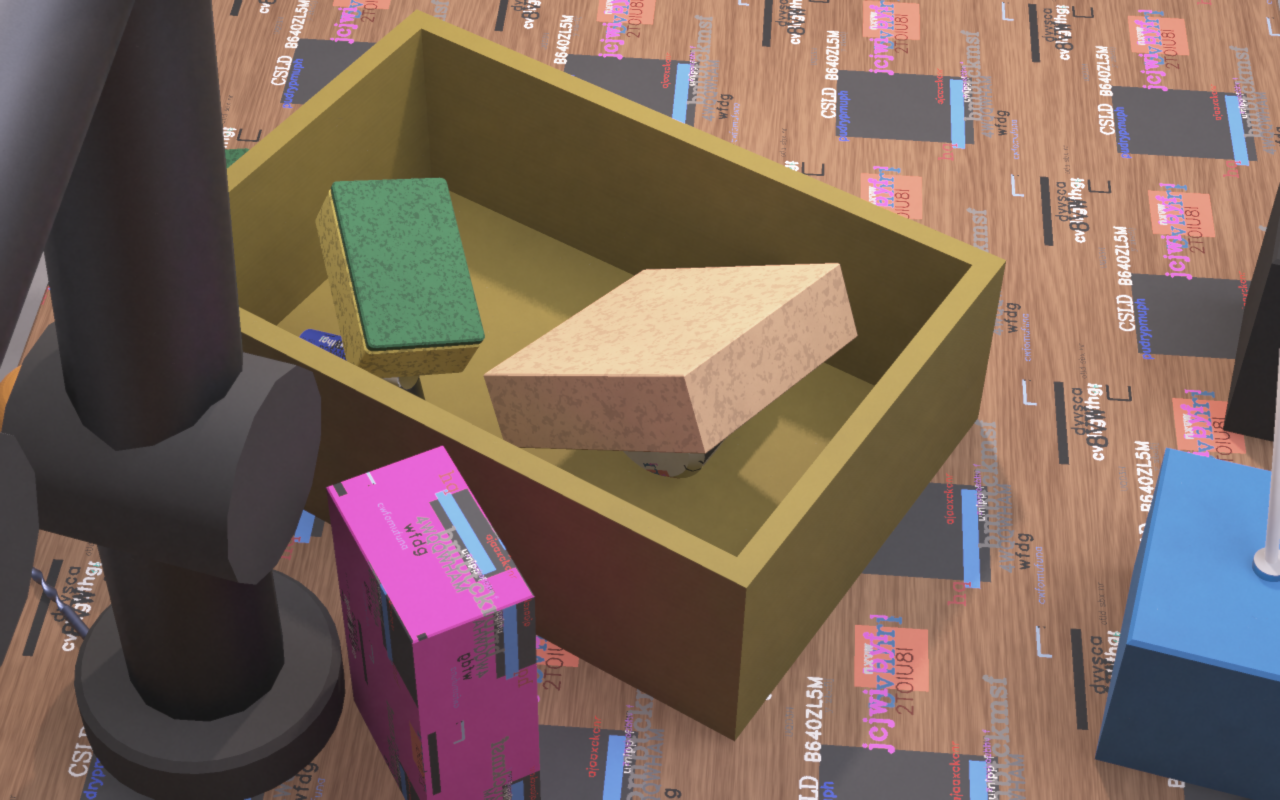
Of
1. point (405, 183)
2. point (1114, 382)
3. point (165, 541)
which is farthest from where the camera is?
point (1114, 382)

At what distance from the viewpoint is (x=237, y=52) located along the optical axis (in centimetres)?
148.8

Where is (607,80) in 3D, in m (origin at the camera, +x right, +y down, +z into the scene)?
(-0.021, -0.205, 1.473)

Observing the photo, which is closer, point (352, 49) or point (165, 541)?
point (165, 541)

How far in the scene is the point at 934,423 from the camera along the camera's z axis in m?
1.199

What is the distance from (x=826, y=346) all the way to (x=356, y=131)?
319mm

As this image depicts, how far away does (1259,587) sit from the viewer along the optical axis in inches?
42.16

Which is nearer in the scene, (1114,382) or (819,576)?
(819,576)

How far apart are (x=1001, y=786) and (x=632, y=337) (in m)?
0.283

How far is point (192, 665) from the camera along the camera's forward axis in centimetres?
105.2

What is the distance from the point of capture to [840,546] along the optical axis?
3.744 ft

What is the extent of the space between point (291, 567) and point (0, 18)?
518 millimetres

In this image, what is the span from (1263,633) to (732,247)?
1.245ft

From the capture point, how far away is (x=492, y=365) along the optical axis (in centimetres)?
129.3

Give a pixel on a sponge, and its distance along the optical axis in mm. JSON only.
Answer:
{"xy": [399, 277], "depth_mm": 1189}

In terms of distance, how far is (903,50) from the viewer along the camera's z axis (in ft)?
4.918

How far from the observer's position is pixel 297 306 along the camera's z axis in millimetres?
1323

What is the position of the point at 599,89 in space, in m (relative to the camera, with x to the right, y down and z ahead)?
(-0.023, -0.173, 1.278)
